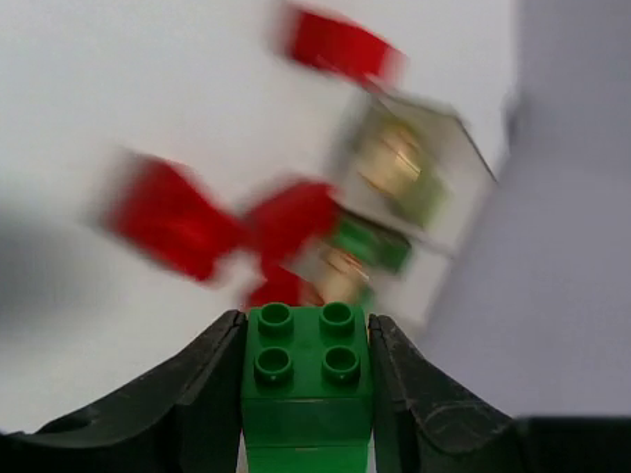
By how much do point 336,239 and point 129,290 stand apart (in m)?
0.152

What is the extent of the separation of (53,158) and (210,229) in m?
0.068

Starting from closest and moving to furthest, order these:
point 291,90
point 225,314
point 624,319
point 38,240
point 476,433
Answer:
point 476,433 < point 225,314 < point 38,240 < point 291,90 < point 624,319

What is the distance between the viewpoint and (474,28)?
461mm

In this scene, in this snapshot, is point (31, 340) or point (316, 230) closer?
point (31, 340)

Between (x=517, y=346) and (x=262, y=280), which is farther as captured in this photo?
(x=517, y=346)

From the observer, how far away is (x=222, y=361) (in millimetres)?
108

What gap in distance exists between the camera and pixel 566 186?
0.855 meters

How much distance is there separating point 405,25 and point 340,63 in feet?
0.405

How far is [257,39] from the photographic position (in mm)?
232

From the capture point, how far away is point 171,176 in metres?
0.202

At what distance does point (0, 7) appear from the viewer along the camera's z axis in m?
0.143

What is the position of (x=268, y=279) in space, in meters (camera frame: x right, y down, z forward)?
(-0.027, 0.025, 0.318)

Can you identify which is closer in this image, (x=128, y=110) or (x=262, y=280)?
(x=128, y=110)

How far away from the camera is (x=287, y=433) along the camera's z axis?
12.6 cm

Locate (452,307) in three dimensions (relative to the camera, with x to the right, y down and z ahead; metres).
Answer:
(0.223, 0.115, 0.873)

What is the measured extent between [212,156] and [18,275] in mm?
92

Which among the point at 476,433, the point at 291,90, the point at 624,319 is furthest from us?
the point at 624,319

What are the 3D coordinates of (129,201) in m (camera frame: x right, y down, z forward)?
(-0.068, -0.013, 0.203)

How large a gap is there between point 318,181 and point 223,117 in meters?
0.106

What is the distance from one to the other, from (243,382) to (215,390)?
0.078 ft

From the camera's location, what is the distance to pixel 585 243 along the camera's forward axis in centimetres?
82.8

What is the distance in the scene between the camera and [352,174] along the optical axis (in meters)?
0.348
